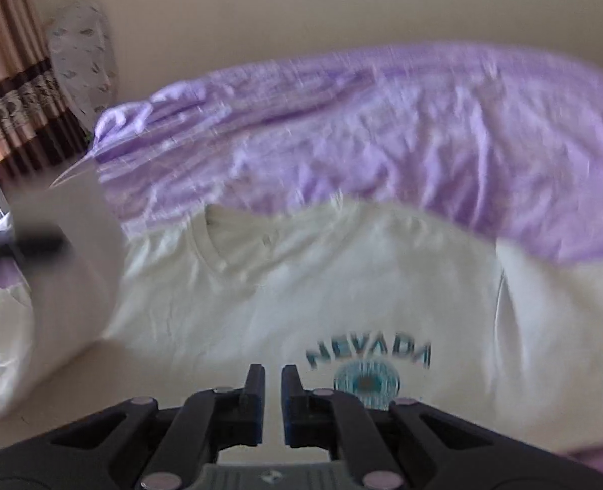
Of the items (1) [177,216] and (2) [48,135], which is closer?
(1) [177,216]

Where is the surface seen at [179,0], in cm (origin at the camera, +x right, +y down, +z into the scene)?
(-55.7, -120.7, 147.6)

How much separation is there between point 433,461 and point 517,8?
196.2 centimetres

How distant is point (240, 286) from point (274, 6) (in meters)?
1.62

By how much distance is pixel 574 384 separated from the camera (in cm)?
17.2

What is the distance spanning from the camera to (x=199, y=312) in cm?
34.2

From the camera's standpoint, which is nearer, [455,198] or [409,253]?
[409,253]

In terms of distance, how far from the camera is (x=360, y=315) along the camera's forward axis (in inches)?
11.93

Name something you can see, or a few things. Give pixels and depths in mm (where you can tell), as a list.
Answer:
- purple bedspread (454, 137): 498 mm
- cream NEVADA sweatshirt (328, 308): 315 mm
- lifted sleeve (77, 268)

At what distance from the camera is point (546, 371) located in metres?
0.19

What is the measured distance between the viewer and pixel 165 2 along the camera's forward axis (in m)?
1.48

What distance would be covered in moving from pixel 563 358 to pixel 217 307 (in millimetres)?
293

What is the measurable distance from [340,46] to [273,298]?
1.59m

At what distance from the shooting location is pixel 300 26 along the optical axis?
5.053 ft

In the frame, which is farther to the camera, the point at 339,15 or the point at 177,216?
the point at 339,15

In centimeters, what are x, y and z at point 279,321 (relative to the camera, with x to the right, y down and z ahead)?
(-1.9, 6.5, 31.7)

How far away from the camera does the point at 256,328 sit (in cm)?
31.5

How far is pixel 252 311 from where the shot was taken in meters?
0.33
